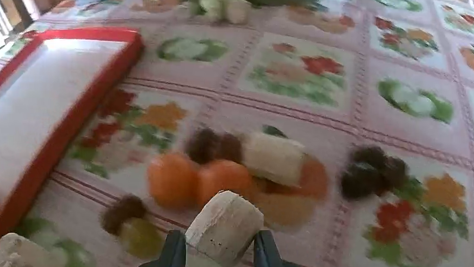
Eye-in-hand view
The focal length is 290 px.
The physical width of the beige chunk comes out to 2.5 cm.
